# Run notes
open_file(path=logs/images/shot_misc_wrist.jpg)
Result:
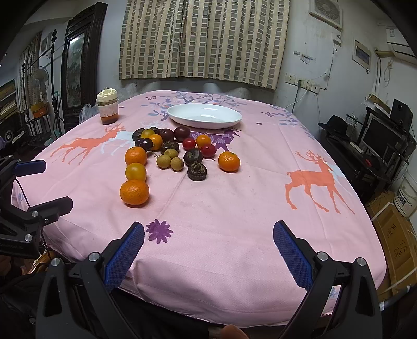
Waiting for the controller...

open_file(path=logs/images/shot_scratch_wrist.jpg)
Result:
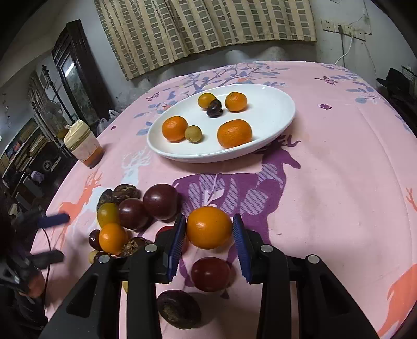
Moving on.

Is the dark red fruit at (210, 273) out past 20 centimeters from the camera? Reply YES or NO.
NO

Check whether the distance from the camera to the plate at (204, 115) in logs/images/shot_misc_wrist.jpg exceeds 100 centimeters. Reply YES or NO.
NO

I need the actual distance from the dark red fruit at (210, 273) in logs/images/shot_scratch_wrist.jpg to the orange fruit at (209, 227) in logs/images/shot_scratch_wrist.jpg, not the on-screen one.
3.6 centimeters

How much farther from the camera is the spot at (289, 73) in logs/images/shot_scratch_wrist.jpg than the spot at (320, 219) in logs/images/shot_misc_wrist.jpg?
15.2 centimeters

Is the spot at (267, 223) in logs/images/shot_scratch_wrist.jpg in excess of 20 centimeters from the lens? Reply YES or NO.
NO

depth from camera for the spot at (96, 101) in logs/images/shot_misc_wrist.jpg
41.1 centimeters

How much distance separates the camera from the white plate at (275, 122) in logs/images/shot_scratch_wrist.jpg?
22.1 centimeters

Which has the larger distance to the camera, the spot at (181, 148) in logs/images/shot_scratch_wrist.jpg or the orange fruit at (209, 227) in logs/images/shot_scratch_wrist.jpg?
The spot at (181, 148) in logs/images/shot_scratch_wrist.jpg

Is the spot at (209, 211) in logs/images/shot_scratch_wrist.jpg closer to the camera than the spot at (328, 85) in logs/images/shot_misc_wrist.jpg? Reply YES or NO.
YES

